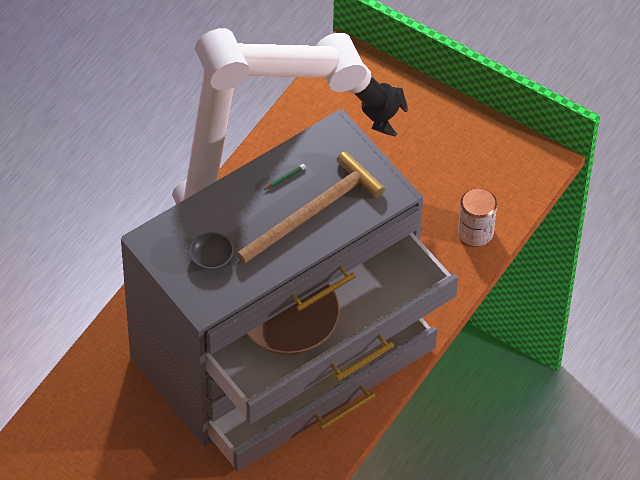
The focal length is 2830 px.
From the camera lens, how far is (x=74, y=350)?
5.664m

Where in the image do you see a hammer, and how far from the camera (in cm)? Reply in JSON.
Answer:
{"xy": [316, 205], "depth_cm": 533.1}

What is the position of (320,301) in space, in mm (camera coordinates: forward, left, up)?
(5402, -1, -117)

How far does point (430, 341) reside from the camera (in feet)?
18.460

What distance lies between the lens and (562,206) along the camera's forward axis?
613.5 cm

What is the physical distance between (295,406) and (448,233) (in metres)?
0.528

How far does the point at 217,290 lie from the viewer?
5.249m

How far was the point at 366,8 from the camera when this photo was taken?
602.0 cm

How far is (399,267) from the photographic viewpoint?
5.476 meters

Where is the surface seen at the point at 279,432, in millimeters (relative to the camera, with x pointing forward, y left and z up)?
(5489, 78, -373)

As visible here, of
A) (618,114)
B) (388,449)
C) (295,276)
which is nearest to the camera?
(295,276)

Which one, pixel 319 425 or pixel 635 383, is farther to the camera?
pixel 635 383

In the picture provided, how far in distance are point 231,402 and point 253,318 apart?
0.837 ft

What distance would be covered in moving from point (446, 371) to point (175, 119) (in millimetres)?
981

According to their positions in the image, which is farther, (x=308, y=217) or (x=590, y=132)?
(x=590, y=132)

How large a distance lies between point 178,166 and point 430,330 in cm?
151.5

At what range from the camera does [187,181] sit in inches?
221.59

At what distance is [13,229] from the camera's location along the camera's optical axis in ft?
22.487
